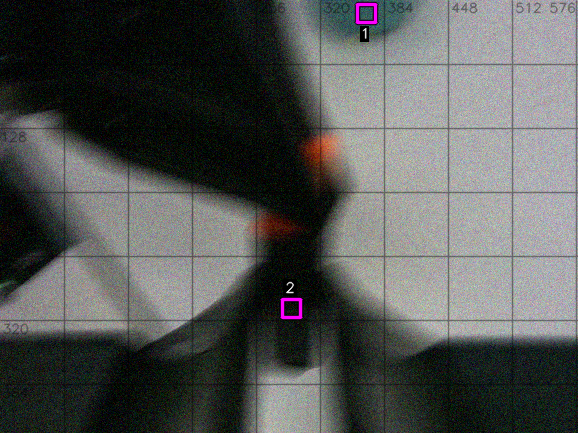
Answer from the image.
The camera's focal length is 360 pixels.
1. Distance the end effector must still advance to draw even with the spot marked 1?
approximately 353 mm
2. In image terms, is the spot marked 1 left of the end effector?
nope
